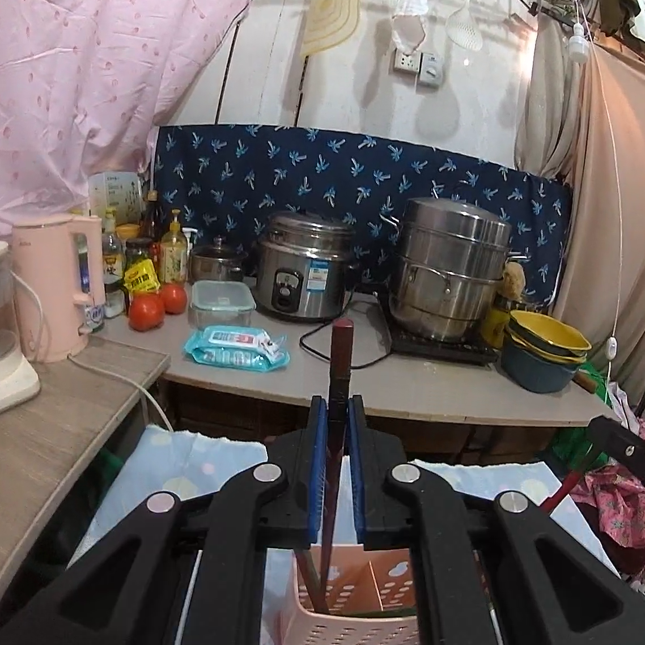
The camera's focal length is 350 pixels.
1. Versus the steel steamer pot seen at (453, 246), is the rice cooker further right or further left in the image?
left
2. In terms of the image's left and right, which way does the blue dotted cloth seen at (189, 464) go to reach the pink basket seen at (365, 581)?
right
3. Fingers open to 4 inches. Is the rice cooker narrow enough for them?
no
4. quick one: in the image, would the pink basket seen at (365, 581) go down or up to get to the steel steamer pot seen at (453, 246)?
up
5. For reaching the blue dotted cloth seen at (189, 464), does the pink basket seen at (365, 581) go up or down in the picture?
up
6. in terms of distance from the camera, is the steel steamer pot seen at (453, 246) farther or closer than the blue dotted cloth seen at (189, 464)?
farther
